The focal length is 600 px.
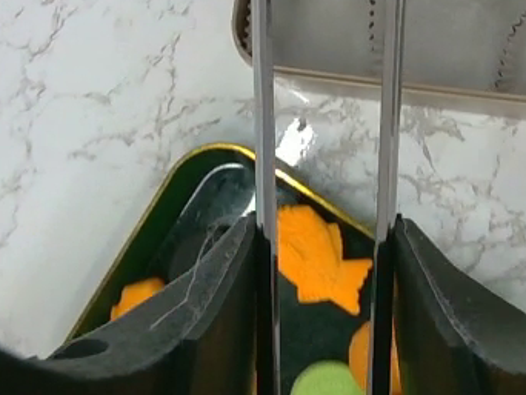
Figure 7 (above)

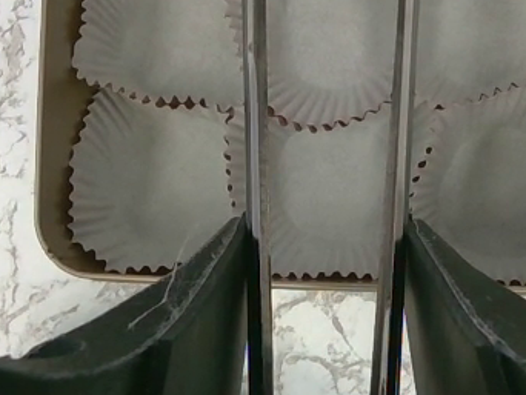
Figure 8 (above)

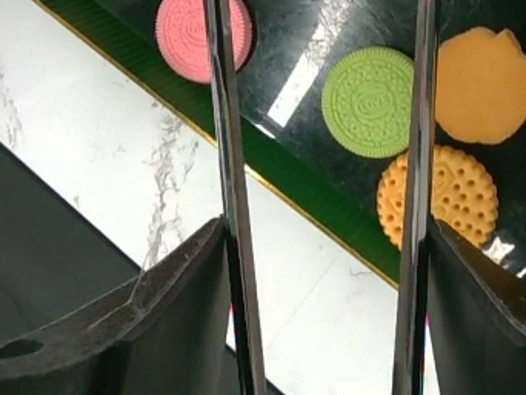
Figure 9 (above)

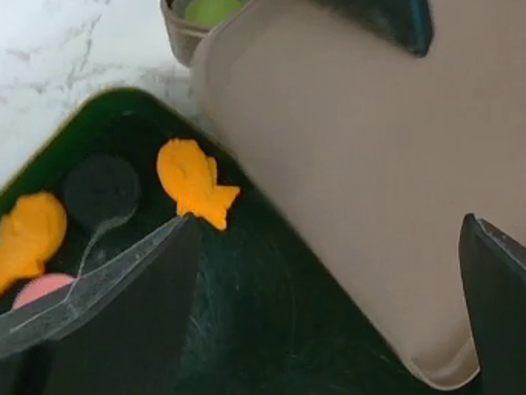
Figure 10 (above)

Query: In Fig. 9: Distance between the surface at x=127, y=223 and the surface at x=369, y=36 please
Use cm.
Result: 15.9 cm
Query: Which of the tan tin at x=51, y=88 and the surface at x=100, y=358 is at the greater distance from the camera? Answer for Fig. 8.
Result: the tan tin at x=51, y=88
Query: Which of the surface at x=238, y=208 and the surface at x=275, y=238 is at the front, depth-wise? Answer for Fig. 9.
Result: the surface at x=238, y=208
